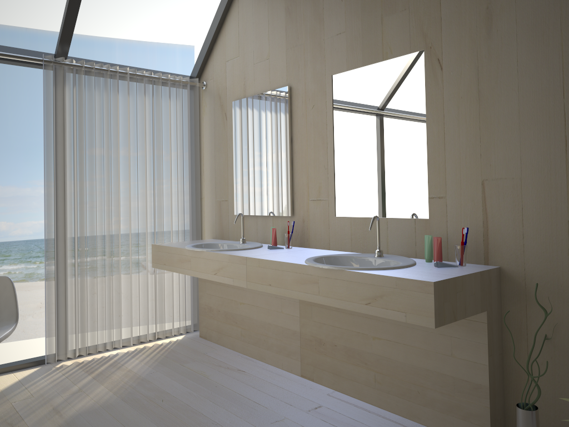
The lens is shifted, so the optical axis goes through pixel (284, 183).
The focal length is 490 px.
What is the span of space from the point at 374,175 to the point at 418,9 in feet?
2.96

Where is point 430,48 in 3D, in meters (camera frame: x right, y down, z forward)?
(0.74, -0.68, 2.48)

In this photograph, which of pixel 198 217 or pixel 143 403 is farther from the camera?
pixel 198 217

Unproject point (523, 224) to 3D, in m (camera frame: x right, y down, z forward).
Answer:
(1.04, 0.18, 2.13)

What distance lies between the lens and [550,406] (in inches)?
80.6

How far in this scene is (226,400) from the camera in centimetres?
269

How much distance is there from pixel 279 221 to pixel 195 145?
1124mm

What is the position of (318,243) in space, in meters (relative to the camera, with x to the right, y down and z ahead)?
(0.21, 0.38, 3.10)

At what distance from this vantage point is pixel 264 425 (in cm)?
239

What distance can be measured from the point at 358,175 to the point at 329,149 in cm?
28

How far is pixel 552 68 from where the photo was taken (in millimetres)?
2045

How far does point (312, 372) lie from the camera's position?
9.67 ft

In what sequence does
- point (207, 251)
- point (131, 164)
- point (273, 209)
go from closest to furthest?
point (207, 251)
point (273, 209)
point (131, 164)

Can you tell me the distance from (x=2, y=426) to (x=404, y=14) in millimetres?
2929

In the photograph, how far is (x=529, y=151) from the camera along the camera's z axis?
211 cm

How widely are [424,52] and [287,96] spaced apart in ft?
3.46

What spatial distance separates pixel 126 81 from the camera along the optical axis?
3.68 meters

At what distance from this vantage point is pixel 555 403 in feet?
6.67

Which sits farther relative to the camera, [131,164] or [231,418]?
[131,164]

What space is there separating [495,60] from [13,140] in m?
12.7

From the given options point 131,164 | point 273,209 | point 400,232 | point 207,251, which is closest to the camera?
point 400,232

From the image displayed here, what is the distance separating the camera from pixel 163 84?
3915 mm

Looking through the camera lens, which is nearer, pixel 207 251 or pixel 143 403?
pixel 143 403
